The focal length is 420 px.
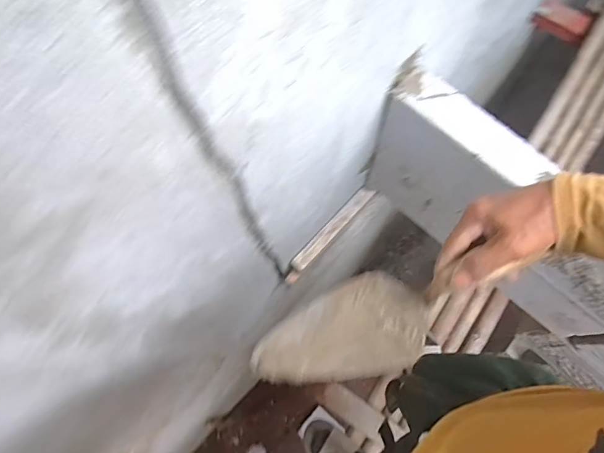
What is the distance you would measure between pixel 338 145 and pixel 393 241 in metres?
2.162

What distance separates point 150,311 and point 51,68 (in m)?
0.393

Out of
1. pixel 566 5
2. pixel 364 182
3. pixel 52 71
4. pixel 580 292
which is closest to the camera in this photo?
pixel 52 71

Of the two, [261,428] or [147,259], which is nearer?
[147,259]

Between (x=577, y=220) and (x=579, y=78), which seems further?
(x=579, y=78)

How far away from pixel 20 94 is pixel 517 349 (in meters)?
1.444

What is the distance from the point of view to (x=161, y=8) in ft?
0.894

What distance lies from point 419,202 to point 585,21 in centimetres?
112.9

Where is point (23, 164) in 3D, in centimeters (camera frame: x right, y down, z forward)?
(-17.2, -3.9, 27.8)

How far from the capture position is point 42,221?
323 mm

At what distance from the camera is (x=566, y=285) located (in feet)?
2.475

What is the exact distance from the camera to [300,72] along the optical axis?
0.458 meters

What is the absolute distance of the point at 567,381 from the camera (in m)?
1.080

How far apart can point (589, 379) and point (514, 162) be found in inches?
26.36

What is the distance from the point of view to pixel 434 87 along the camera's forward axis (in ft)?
2.347

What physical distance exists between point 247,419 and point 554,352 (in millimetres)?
1851

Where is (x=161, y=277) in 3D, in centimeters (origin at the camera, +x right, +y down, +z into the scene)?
(-17.0, 6.2, 53.5)

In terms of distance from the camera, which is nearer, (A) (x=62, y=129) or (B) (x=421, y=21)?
(A) (x=62, y=129)

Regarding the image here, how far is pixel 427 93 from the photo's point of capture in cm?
71.4

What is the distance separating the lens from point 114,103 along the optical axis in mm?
299

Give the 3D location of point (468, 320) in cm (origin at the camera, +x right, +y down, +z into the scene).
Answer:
(49.7, 28.0, 123.0)

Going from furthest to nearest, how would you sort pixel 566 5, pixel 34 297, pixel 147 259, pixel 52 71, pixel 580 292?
pixel 566 5 > pixel 580 292 > pixel 147 259 > pixel 34 297 > pixel 52 71

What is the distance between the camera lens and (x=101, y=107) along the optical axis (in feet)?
0.957
